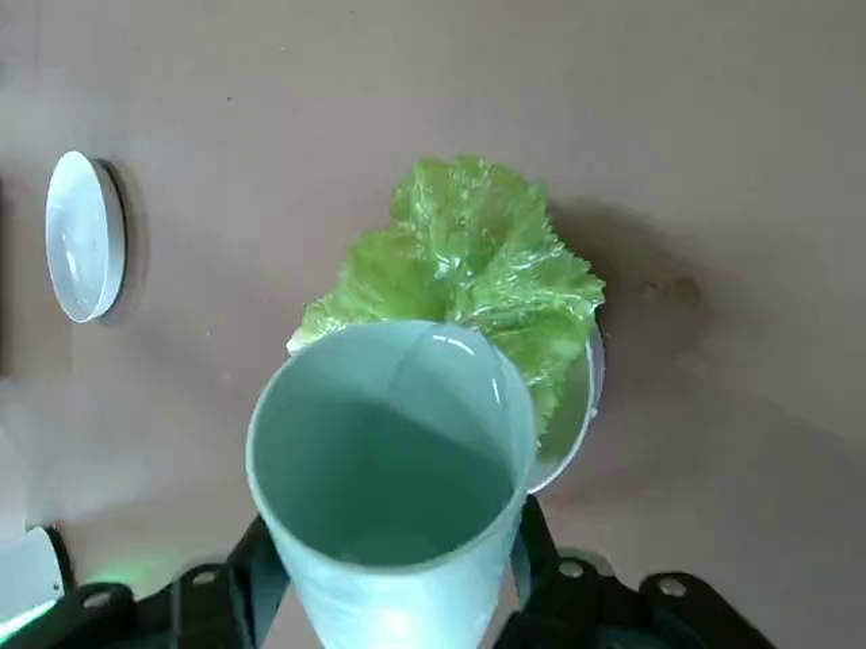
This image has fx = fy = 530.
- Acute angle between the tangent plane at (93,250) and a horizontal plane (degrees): 2°
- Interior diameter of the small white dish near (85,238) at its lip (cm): 16.5 cm
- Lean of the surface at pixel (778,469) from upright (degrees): 90°
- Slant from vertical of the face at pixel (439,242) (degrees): 78°
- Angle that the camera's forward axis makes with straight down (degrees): 38°
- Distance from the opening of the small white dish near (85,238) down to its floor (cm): 1.6 cm
